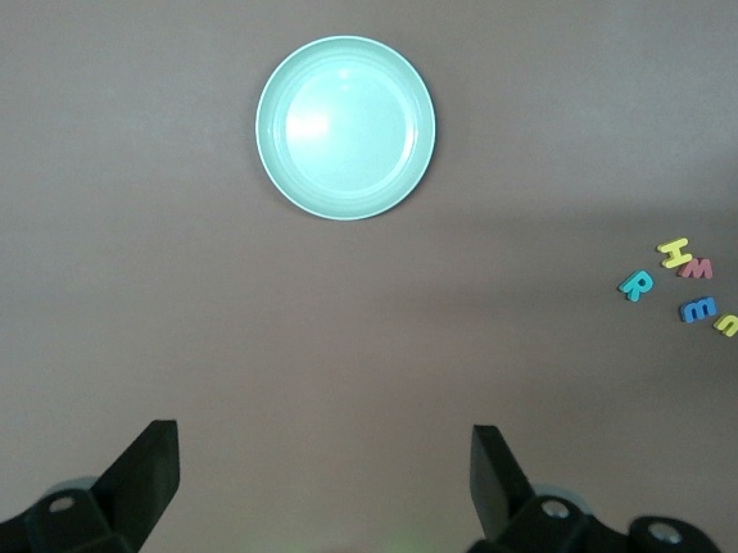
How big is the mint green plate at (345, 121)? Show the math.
True span ≈ 19.8 cm
Edges: (345, 36), (345, 218)
Span in the image = 218 - 36 = 182 px
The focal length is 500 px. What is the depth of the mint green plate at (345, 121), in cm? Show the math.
Distance = focal length · true span / span in the image = 500 · 19.8 / 182 = 54.4 cm
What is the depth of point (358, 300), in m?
0.617
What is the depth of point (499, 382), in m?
0.636
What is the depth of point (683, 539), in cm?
9.2
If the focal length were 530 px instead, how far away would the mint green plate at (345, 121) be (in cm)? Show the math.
Distance = focal length · true span / span in the image = 530 · 19.8 / 182 = 57.7 cm
